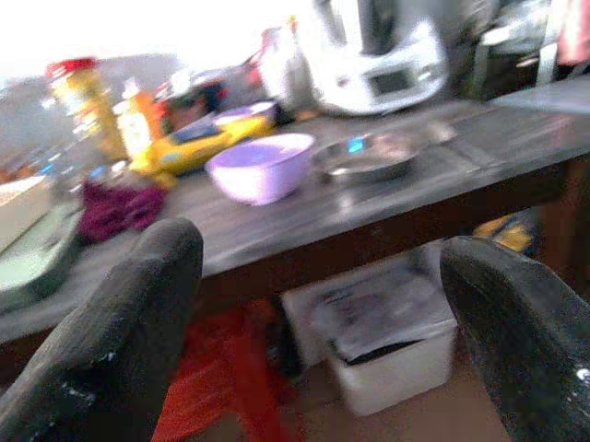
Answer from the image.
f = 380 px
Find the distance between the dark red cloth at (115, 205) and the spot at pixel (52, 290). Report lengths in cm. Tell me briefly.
15.6 centimeters or so.
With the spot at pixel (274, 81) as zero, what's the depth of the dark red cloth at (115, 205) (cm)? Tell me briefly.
Just about -41.5 centimeters.
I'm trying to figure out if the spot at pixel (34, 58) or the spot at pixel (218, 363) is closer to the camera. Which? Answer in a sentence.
The spot at pixel (218, 363) sits closer.
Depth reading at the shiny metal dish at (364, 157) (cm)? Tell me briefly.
Estimated at 56.1 centimeters.
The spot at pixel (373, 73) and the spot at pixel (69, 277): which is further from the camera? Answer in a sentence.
It's the spot at pixel (373, 73).
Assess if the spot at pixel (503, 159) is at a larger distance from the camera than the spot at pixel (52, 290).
yep
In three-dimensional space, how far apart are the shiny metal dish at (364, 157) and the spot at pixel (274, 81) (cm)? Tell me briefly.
~48.2 centimeters
